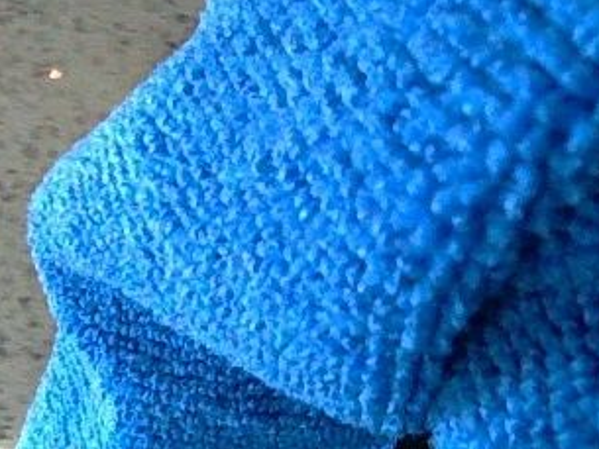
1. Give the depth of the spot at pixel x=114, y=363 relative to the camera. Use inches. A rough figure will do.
4
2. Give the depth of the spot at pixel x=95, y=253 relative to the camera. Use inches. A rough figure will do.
3
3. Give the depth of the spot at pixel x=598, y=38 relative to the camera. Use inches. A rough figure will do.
2
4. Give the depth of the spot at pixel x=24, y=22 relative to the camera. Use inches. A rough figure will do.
8
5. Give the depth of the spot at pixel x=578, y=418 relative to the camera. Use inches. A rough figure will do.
2
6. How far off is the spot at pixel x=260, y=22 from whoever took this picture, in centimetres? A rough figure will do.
7
